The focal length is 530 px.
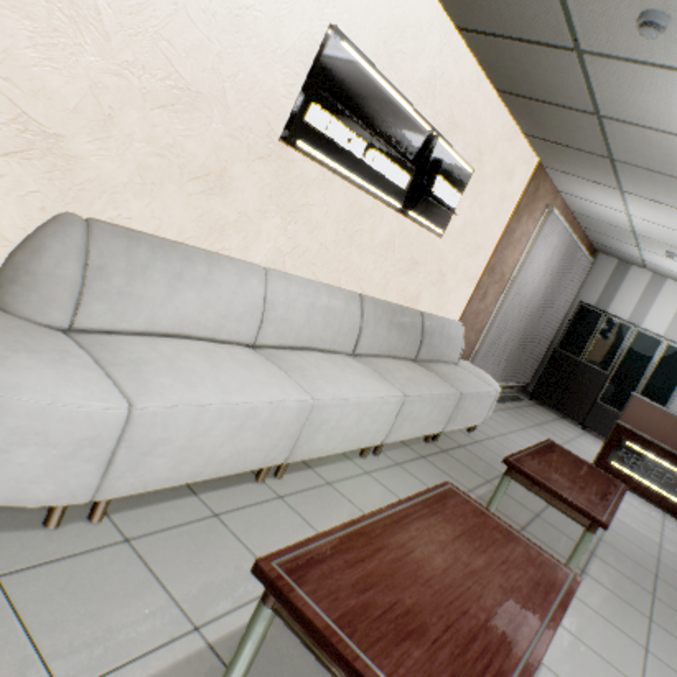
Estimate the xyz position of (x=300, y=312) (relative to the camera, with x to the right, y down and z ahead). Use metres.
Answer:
(-0.26, -0.20, 3.71)

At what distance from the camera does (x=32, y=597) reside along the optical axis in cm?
190

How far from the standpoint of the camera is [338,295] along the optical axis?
4115 mm

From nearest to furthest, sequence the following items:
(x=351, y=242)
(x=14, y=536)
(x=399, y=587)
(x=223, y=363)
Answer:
(x=399, y=587), (x=14, y=536), (x=223, y=363), (x=351, y=242)

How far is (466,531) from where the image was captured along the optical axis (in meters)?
2.53

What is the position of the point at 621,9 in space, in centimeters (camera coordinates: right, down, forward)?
(156, -181, 269)

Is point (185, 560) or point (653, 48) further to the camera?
point (653, 48)

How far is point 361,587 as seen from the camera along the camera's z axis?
1.80 meters

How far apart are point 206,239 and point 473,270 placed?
3996 mm

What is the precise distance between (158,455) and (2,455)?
59 cm

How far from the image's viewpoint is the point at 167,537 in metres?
2.45

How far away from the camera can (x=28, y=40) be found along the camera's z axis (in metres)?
2.03

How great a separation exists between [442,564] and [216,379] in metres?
1.32

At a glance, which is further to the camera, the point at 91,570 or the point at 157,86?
the point at 157,86

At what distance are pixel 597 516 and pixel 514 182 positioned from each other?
12.8 feet

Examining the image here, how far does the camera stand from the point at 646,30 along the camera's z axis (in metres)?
2.64

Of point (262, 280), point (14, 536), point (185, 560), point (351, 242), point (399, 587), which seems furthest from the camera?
point (351, 242)

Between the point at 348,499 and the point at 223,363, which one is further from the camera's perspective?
the point at 348,499

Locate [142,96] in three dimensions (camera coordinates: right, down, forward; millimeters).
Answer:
(-918, -1146, 2449)

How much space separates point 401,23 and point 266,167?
4.65ft

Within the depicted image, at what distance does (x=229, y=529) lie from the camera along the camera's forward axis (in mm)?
2689

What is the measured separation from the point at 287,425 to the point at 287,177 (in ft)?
5.15

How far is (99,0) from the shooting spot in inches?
83.9
